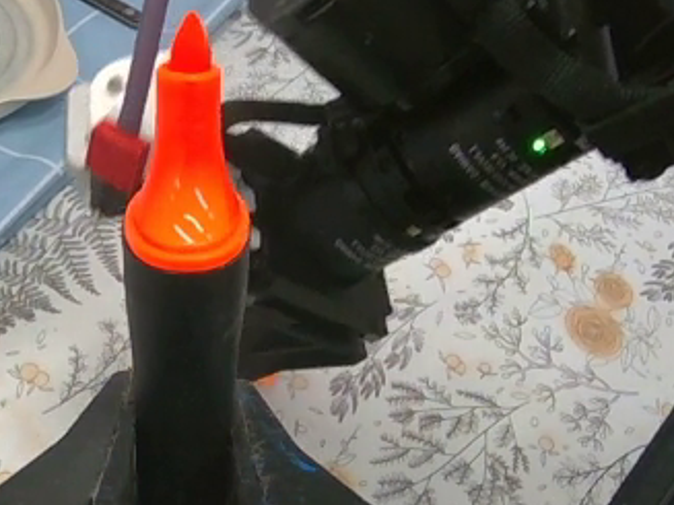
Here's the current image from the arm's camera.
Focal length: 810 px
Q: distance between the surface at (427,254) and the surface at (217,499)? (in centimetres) 42.7 cm.
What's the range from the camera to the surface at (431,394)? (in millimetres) 480 mm.
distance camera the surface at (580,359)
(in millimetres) 530 mm.
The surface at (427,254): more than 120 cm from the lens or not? No.
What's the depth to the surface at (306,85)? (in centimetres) 59.8 cm.
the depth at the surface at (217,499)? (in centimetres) 12.1 cm.
